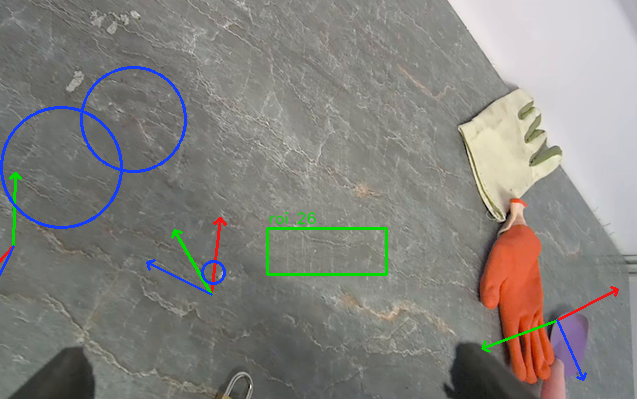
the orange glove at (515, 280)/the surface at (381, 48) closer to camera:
The surface at (381, 48).
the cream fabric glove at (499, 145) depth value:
606 millimetres.
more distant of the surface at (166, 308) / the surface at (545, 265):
The surface at (545, 265).
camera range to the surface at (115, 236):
247 millimetres.
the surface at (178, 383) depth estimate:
266 millimetres.
